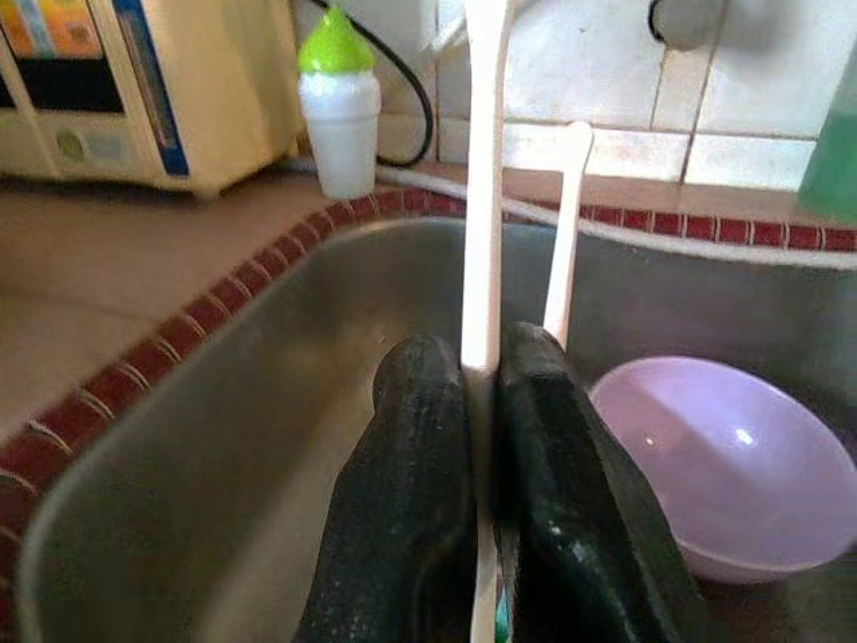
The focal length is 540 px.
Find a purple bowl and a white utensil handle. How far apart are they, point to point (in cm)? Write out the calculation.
Purple bowl: at (731, 462), depth ≈ 32.5 cm
White utensil handle: at (482, 201), depth ≈ 8.9 cm
Gap in the image plane ≈ 20.6 cm
Depth gap = 32.5 − 8.9 = 23.6 cm
Total distance = √(gap in the image plane² + depth gap²) = √(20.6² + 23.6²) = 31.3 cm
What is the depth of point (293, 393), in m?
0.35
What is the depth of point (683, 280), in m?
0.35
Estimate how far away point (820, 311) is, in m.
0.33
